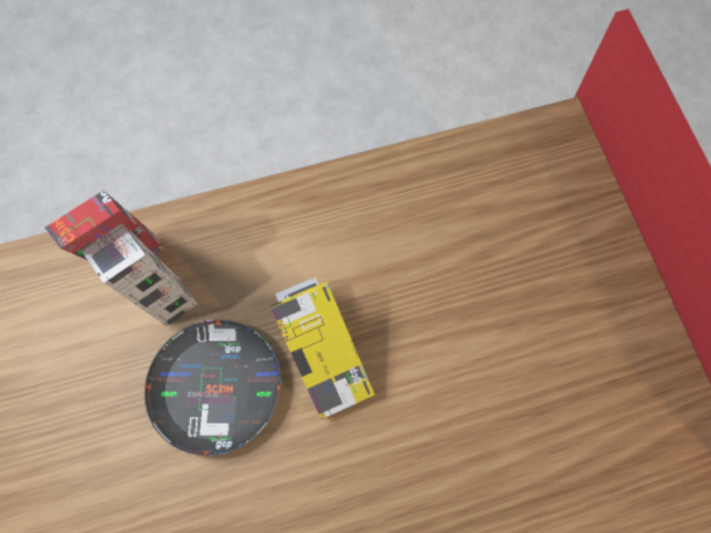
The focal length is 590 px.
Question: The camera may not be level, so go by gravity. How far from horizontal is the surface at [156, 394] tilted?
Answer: 32°.

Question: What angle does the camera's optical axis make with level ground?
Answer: 69°.

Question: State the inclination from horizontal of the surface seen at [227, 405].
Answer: 0°.

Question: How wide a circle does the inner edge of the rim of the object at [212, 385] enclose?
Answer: 0.18 meters.

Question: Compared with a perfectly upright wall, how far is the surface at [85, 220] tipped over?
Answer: 74°.

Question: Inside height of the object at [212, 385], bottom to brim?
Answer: 0.02 meters.

